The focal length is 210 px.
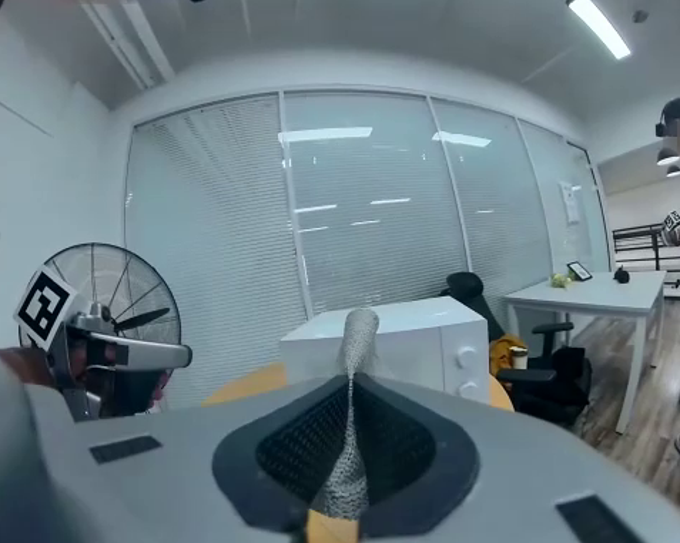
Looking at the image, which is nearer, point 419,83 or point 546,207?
point 419,83

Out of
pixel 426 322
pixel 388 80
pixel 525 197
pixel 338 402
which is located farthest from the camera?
pixel 525 197

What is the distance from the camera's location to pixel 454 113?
54.58 inches

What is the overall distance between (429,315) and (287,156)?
1.184m

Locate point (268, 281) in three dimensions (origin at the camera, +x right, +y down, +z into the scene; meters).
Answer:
(-0.385, 0.054, 1.138)

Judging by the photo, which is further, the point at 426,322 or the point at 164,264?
the point at 164,264

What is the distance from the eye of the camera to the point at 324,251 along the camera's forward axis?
3.920ft

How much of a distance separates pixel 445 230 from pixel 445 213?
4.71 inches

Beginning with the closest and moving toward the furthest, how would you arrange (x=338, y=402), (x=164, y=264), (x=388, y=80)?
(x=338, y=402) → (x=164, y=264) → (x=388, y=80)

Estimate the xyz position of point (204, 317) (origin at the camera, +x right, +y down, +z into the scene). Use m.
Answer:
(-0.739, 0.248, 1.066)

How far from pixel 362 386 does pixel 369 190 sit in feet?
4.227

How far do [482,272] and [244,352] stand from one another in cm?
160.7

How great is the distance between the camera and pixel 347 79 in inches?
48.71

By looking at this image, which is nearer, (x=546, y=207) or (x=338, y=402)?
(x=338, y=402)

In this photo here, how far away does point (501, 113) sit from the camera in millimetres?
1491

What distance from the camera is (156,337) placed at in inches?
33.80

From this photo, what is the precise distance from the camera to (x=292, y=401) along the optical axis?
0.256 ft

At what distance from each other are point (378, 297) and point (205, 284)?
965mm

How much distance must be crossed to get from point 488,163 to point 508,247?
70.0 cm

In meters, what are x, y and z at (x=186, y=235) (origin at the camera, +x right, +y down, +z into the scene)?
(-0.861, -0.197, 1.065)

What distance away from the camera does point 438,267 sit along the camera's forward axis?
1.293 meters

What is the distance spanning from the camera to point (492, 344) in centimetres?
96.8

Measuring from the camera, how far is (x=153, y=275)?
0.859m
